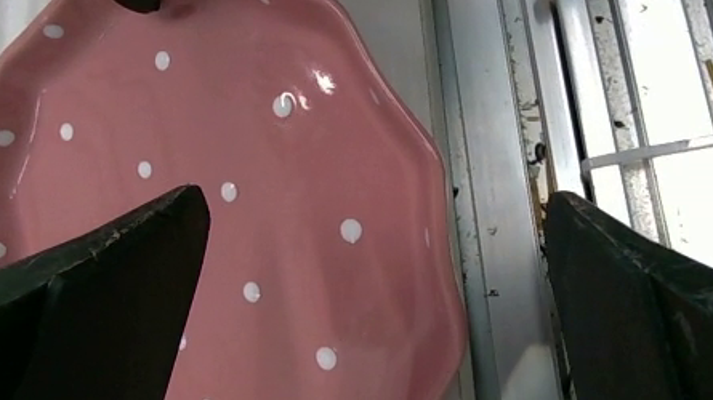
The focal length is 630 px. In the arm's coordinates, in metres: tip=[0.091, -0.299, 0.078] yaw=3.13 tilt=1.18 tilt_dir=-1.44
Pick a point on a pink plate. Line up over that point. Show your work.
Pink plate: at (244, 92)
Spot straight below the gripper: (409, 220)
Error right in the image ~ -0.053 m
Error up in the image ~ 0.041 m
Image right, in the arm's axes = (cos(yaw), sin(yaw)) = (cos(3.13), sin(3.13)) = (-1.000, 0.012)
Image up, in the arm's axes = (-sin(yaw), cos(yaw)) = (-0.012, -1.000)
Move = error right * image right + error up * image up = -0.053 * (-1.000, 0.012) + 0.041 * (-0.012, -1.000) = (0.053, -0.042) m
New position = tip + move = (0.091, -0.299) + (0.053, -0.042) = (0.144, -0.341) m
Length of the move = sqrt(0.053**2 + (-0.042)**2) = 0.068 m
Lined up before moving (within 0.02 m)? 0.068 >= 0.02, so no
